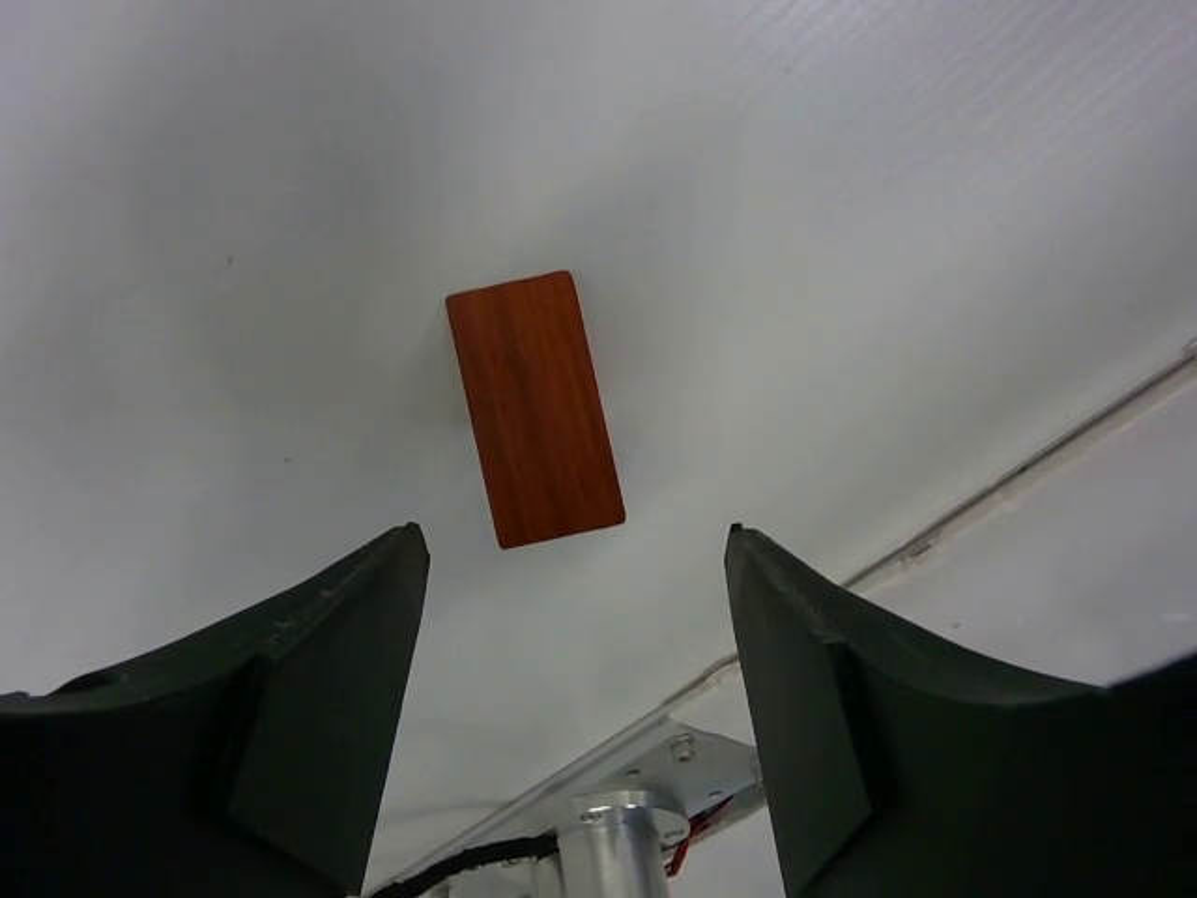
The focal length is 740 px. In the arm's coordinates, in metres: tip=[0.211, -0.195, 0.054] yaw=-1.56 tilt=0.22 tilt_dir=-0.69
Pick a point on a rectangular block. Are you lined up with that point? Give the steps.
Rectangular block: pixel (526, 365)
Where the gripper would land: (560, 466)
Error right in the picture ≈ -0.006 m
Error up in the picture ≈ 0.017 m
Picture right, in the arm's axes = (cos(yaw), sin(yaw)) = (cos(-1.56), sin(-1.56)) = (0.011, -1.000)
Picture up, in the arm's axes = (-sin(yaw), cos(yaw)) = (1.000, 0.011)
Move = error right × picture right + error up × picture up = -0.006 × (0.011, -1.000) + 0.017 × (1.000, 0.011) = (0.017, 0.006) m
Goal = tip + move = (0.211, -0.195) + (0.017, 0.006) = (0.228, -0.189) m
Distance to move = √(0.017² + 0.006²) = 0.018 m
Lined up (within 0.02 m)? 0.018 < 0.02, so yes
